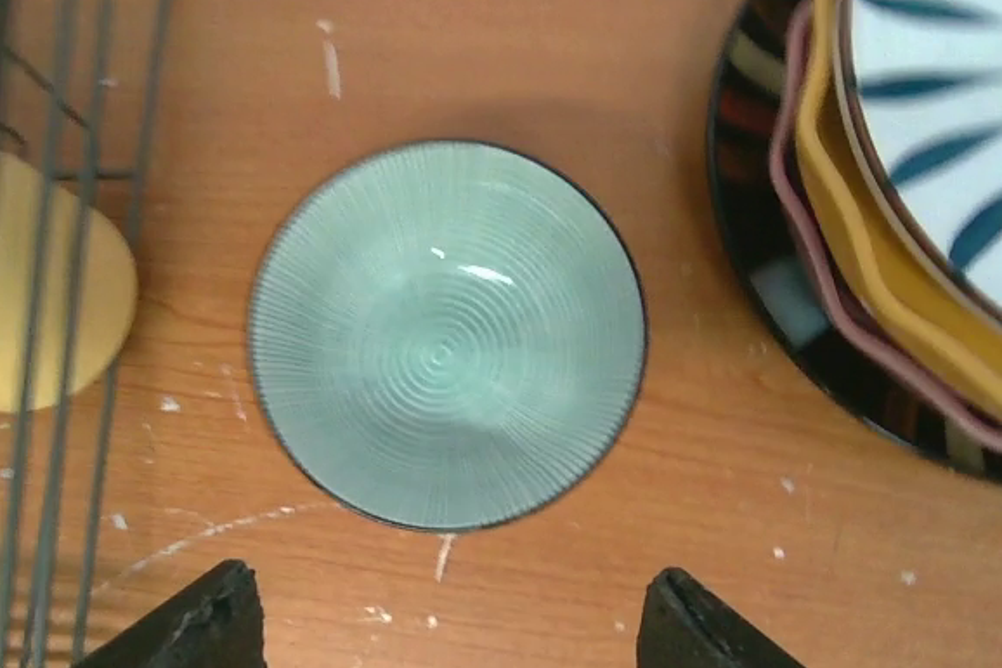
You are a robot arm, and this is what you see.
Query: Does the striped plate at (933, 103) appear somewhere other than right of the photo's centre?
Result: No
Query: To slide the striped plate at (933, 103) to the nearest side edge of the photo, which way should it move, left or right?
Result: Right
